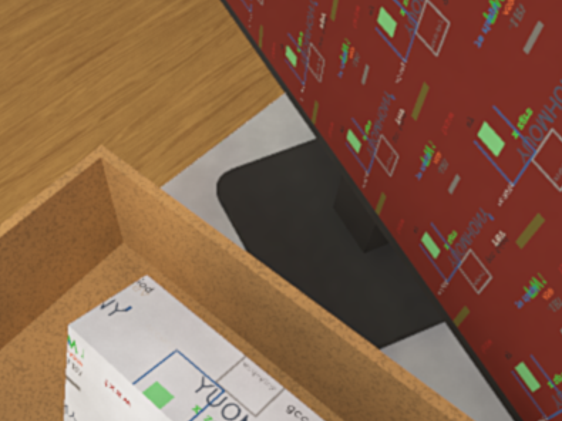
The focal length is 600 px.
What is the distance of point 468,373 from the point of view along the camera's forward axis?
493 mm

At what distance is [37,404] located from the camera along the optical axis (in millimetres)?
438

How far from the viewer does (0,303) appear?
1.414 feet

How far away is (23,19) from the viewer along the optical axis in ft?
5.936

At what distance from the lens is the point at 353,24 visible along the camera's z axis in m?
0.424

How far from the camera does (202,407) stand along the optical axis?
0.279 m

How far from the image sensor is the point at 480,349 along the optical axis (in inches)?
16.01
